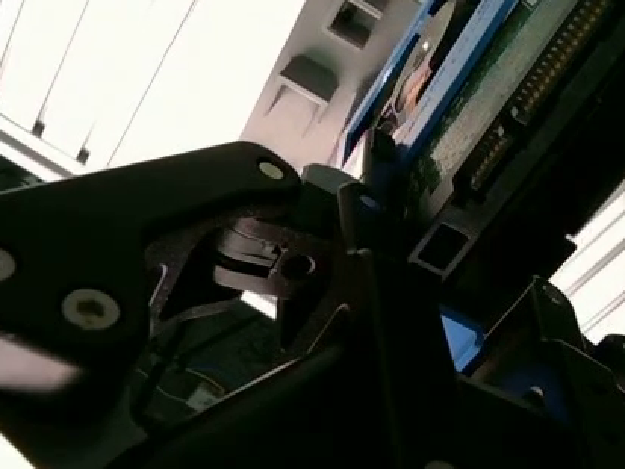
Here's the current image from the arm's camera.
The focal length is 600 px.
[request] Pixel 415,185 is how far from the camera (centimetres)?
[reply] 13.4
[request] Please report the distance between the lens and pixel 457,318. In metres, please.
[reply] 0.123
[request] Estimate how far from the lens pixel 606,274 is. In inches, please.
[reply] 19.0
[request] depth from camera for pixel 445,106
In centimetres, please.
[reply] 13.8
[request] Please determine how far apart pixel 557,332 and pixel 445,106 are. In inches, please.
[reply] 2.3
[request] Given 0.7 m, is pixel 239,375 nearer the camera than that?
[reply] no
